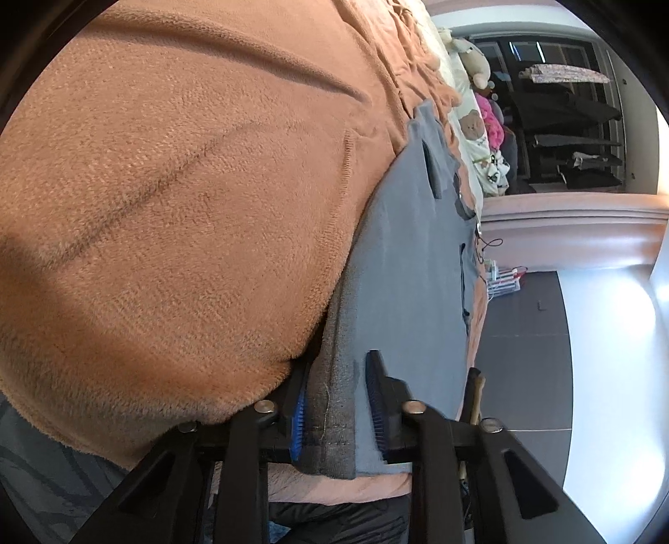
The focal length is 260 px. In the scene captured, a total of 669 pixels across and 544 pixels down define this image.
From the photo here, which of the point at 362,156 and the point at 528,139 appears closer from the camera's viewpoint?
the point at 362,156

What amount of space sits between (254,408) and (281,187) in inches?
3.44

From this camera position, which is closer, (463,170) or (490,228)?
(463,170)

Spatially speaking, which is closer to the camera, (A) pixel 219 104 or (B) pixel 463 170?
(A) pixel 219 104

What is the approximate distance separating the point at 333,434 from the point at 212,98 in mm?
137

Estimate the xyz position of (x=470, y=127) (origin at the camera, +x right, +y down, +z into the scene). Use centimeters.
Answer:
(85.1, -103.4, 122.2)

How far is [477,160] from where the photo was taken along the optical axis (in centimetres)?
136.6

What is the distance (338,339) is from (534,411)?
1755 mm

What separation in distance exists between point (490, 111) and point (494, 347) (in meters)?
1.684

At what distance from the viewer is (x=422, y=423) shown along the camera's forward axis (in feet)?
0.221

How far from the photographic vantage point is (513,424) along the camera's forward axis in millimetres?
1149

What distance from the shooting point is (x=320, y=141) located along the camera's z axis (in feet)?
0.417

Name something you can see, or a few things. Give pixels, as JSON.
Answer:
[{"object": "grey garment", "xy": [402, 268]}]

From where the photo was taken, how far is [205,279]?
0.243ft

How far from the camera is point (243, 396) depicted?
80 mm

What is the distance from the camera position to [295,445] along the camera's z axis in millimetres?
65

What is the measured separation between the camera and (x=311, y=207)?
11.8 cm

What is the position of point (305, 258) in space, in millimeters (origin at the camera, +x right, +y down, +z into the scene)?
(-14, -14, 112)
